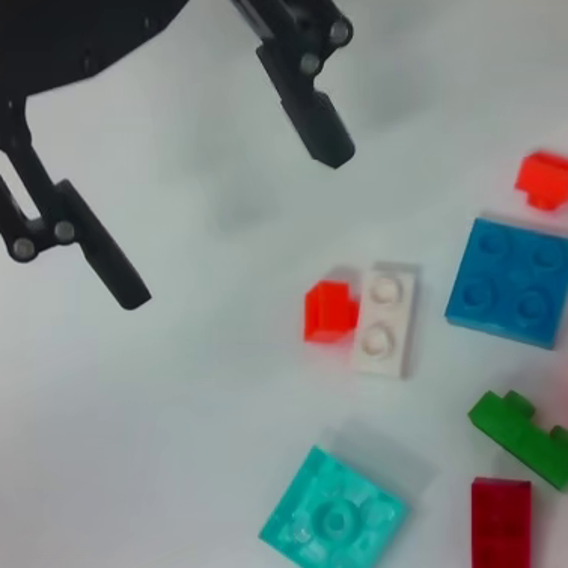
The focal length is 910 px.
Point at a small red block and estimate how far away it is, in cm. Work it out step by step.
Location: (550, 177)
Edge pixels: (541, 209), (557, 155)
Apparent size = √((557 - 541)² + (209 - 155)²) = 56 px
Real size ≈ 1.7 cm
Depth = focal length × real size / apparent size = 910 × 1.7 / 56 = 27.6 cm
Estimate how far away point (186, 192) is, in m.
0.31
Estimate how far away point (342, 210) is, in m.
0.29
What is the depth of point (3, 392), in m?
0.31
